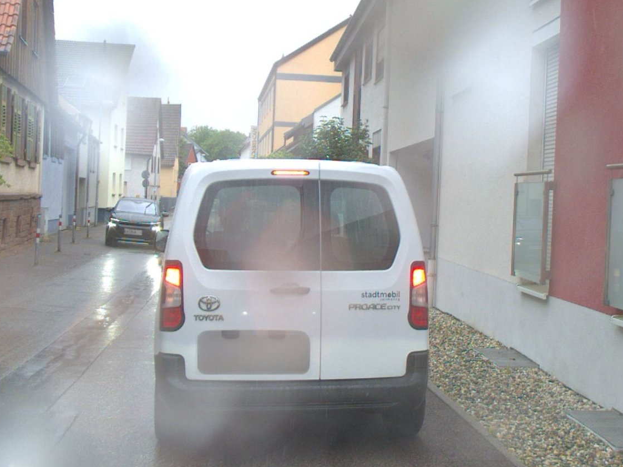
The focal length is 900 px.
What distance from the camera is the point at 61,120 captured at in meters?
35.6

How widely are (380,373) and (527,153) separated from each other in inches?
184

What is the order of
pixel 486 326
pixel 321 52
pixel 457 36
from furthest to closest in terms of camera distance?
pixel 321 52 > pixel 457 36 > pixel 486 326

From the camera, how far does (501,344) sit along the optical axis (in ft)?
32.7

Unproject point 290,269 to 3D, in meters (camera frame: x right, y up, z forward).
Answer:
(-0.12, -0.21, 5.50)

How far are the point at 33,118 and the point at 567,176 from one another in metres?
19.2

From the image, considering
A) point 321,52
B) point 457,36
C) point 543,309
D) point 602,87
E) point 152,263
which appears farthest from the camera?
point 321,52

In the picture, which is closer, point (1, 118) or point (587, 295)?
point (587, 295)

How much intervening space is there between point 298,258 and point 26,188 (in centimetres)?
2048

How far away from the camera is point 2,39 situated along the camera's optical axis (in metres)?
19.0

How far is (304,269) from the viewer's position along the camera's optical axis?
550 cm

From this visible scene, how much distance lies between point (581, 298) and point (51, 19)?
21974mm

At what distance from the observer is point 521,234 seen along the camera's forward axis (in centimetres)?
942

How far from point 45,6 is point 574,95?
2124cm

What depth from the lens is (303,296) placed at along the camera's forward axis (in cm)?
547

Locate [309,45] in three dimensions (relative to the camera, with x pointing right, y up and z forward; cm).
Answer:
(-8, 1089, 5397)

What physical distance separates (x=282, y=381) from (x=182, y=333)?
0.66 metres

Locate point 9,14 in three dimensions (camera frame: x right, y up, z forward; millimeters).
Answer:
(-6574, 4542, 19615)

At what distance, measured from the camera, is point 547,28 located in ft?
29.3

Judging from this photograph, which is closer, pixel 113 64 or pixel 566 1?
pixel 566 1

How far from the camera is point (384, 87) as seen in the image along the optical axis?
68.1ft

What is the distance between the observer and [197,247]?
5.46 meters

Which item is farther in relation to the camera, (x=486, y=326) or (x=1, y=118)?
(x=1, y=118)
